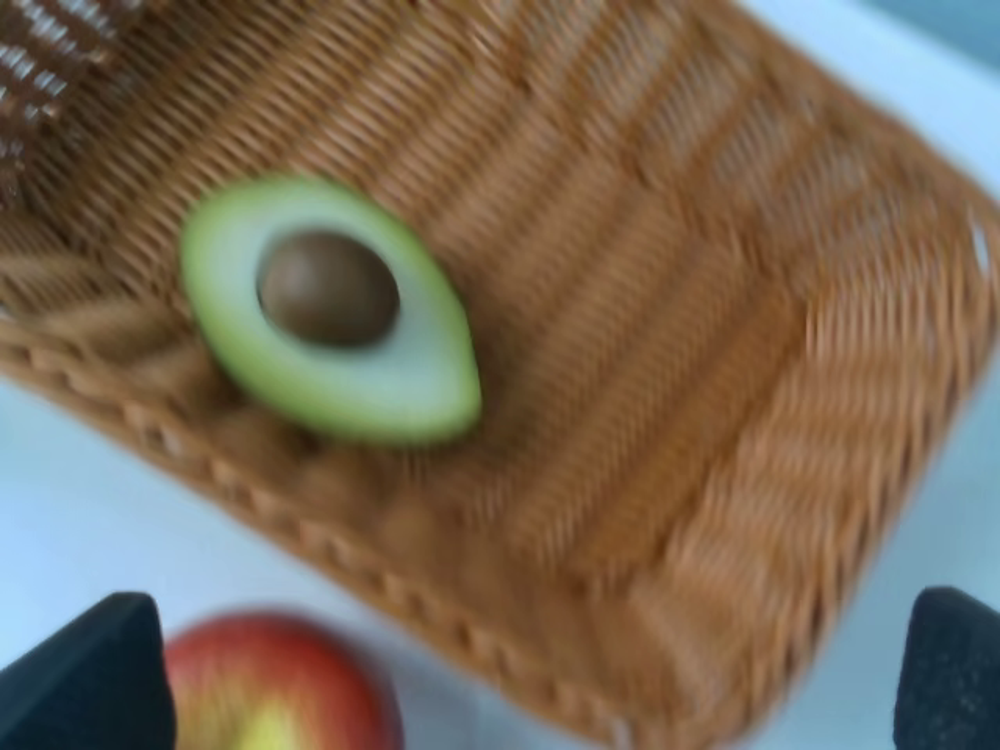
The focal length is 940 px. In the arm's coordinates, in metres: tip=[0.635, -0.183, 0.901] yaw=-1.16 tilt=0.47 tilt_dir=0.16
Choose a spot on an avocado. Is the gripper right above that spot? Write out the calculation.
Avocado: pixel (328, 311)
Where the gripper would land: (444, 520)
Error right in the image ≈ -0.032 m
Error up in the image ≈ 0.057 m
Image right, in the arm's axes = (cos(yaw), sin(yaw)) = (cos(-1.16), sin(-1.16)) = (0.399, -0.917)
Image up, in the arm's axes = (-sin(yaw), cos(yaw)) = (0.917, 0.399)
Move = error right · image right + error up · image up = -0.032 · (0.399, -0.917) + 0.057 · (0.917, 0.399) = (0.040, 0.052) m
Target = tip + move = (0.635, -0.183) + (0.040, 0.052) = (0.675, -0.131) m
Length of the move = √(0.040² + 0.052²) = 0.066 m
Lined up (within 0.02 m)? 0.066 ≥ 0.02, so no
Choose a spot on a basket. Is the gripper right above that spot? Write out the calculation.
Basket: pixel (727, 282)
Where the gripper would land: (444, 520)
Error right in the image ≈ 0.094 m
Error up in the image ≈ 0.075 m
Image right, in the arm's axes = (cos(yaw), sin(yaw)) = (cos(-1.16), sin(-1.16)) = (0.399, -0.917)
Image up, in the arm's axes = (-sin(yaw), cos(yaw)) = (0.917, 0.399)
Move = error right · image right + error up · image up = 0.094 · (0.399, -0.917) + 0.075 · (0.917, 0.399) = (0.106, -0.056) m
Target = tip + move = (0.635, -0.183) + (0.106, -0.056) = (0.741, -0.239) m
Length of the move = √(0.106² + (-0.056)²) = 0.120 m
Lined up (within 0.02 m)? 0.120 ≥ 0.02, so no
